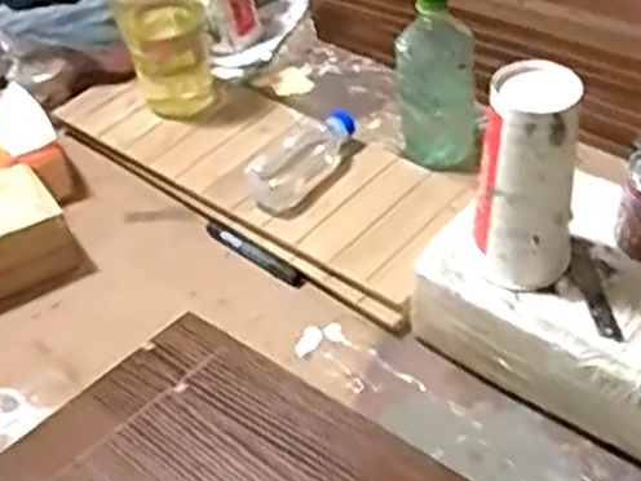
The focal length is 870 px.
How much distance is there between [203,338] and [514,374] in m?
0.267

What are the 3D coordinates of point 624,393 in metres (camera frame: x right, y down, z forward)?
(0.230, 0.116, 0.651)

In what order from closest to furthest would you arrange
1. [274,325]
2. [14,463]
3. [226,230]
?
[14,463] → [274,325] → [226,230]

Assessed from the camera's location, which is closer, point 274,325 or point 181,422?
point 181,422

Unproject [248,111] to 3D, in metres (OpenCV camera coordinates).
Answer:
(-0.087, -0.156, 1.068)

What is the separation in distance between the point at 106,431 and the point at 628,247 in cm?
44.6

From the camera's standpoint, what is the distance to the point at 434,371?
2.587ft

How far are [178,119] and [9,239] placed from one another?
0.899 feet

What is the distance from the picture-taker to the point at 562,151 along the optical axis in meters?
0.634

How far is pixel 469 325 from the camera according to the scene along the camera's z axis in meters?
0.743

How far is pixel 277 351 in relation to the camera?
2.704 ft

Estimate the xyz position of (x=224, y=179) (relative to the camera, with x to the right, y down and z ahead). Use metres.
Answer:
(-0.107, -0.068, 0.973)

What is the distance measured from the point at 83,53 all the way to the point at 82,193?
21.9 cm

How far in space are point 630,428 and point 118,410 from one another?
15.64 inches

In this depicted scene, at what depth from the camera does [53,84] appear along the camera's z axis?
1.138 m

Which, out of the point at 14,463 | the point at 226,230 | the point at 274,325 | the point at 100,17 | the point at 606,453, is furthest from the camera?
the point at 100,17

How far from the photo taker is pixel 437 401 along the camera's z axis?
0.764 metres

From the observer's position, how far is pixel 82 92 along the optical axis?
1.150m

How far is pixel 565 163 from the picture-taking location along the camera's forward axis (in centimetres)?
64.6

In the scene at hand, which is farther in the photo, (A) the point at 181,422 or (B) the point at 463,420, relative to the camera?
(B) the point at 463,420

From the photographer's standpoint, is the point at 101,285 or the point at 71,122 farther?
the point at 71,122

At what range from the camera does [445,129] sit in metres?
0.995

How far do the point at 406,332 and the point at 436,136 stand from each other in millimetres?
283
